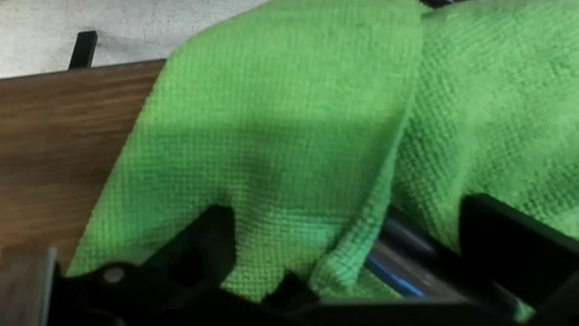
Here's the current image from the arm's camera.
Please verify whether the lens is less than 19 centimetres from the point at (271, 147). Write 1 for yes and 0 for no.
1

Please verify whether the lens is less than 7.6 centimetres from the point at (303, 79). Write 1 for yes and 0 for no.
0

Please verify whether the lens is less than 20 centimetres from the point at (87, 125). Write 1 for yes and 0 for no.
1

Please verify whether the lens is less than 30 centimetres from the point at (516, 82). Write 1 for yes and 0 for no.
1

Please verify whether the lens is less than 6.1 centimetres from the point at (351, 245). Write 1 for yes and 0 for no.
0

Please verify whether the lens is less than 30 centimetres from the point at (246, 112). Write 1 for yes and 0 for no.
1

